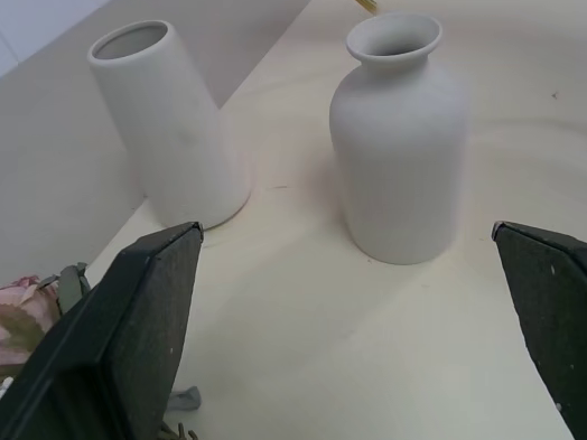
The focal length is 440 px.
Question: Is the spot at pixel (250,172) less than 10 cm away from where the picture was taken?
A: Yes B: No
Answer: B

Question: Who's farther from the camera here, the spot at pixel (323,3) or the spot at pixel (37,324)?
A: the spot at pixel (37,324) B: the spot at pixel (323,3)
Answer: B

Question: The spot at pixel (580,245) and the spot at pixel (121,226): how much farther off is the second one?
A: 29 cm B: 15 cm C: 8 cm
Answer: A

